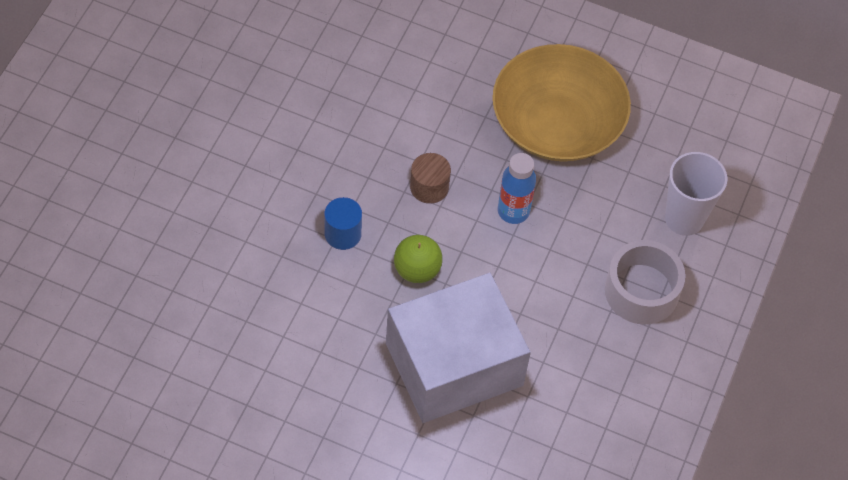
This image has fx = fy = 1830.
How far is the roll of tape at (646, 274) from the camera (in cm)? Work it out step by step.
Real size ≈ 10.4 cm
Opposite edges: (631, 321), (657, 242)
Size in the image = √((657 - 631)² + (321 - 242)²) = 83 px
Depth = focal length · real size / size in the image = 1830 · 10.4 / 83 = 229.3 cm
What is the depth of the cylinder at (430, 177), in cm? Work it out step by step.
Real size ≈ 6.4 cm
Opposite edges: (428, 203), (432, 153)
Size in the image = √((432 - 428)² + (203 - 153)²) = 50 px
Depth = focal length · real size / size in the image = 1830 · 6.4 / 50 = 234.2 cm
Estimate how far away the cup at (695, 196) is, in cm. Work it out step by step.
Real size ≈ 10.9 cm
Opposite edges: (692, 234), (700, 152)
Size in the image = √((700 - 692)² + (234 - 152)²) = 82 px
Depth = focal length · real size / size in the image = 1830 · 10.9 / 82 = 243.3 cm
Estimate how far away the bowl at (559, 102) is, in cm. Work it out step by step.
Real size ≈ 17.8 cm
Opposite edges: (493, 102), (630, 102)
Size in the image = 630 - 493 = 137 px
Depth = focal length · real size / size in the image = 1830 · 17.8 / 137 = 237.8 cm
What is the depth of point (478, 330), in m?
2.155
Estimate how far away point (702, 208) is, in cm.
226.7
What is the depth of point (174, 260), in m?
2.288
